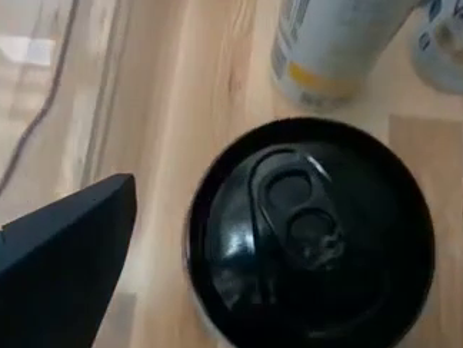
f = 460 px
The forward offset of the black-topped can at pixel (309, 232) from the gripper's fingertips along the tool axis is 0.6 cm.
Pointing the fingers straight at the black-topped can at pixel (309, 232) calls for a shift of 0.3 cm to the right and 1.3 cm down.
